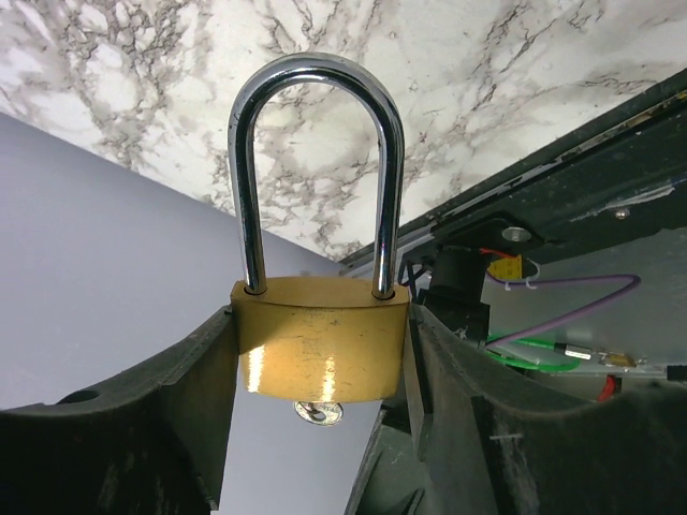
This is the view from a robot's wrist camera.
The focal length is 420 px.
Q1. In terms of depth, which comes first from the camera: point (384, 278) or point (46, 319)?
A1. Point (384, 278)

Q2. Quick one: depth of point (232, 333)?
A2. Around 13.3 cm

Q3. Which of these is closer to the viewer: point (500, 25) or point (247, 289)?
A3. Point (247, 289)

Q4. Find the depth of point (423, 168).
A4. Around 40.6 cm

